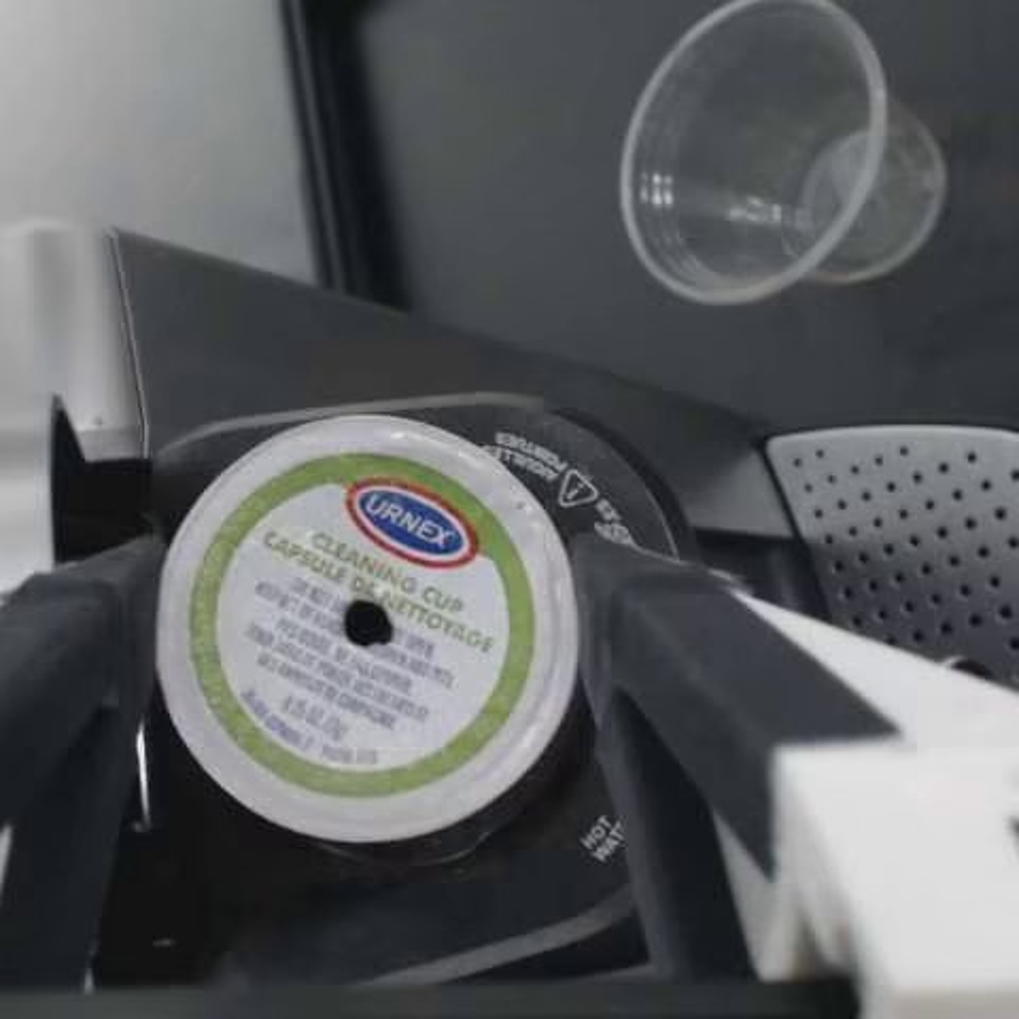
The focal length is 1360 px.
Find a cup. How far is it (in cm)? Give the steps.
Location: (775, 168)
Opposite edges: (622, 174), (916, 119)
Size in pixels = √((916 − 622)² + (174 − 119)²) = 299 px
Real size ≈ 9.4 cm
Distance = focal length × real size / size in pixels = 1360 × 9.4 / 299 = 42.8 cm
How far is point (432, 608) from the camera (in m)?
0.185
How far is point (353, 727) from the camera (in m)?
0.182
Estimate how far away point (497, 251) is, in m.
0.570
